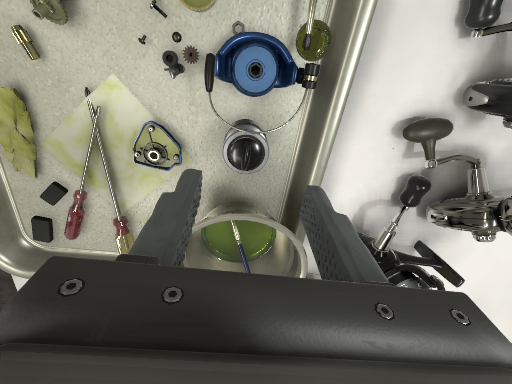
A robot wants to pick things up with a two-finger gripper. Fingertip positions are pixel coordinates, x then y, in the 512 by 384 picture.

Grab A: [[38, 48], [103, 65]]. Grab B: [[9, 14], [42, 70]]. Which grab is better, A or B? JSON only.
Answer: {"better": "B", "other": "finger_hits_object"}

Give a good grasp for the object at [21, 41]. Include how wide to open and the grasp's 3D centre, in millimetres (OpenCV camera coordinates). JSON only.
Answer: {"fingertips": [[10, 8], [45, 74]], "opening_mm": 44, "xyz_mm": [-172, -113, 194]}

